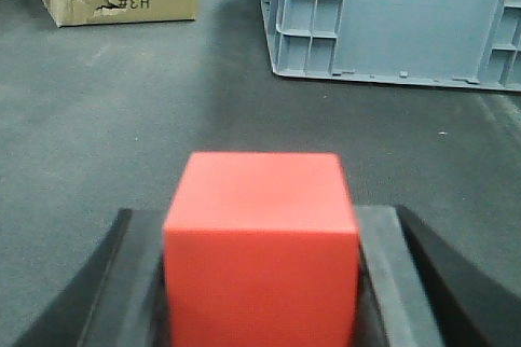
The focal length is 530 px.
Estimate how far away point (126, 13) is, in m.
0.96
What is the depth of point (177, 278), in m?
0.09
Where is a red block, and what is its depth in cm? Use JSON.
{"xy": [261, 233], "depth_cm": 8.7}
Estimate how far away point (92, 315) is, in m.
0.08
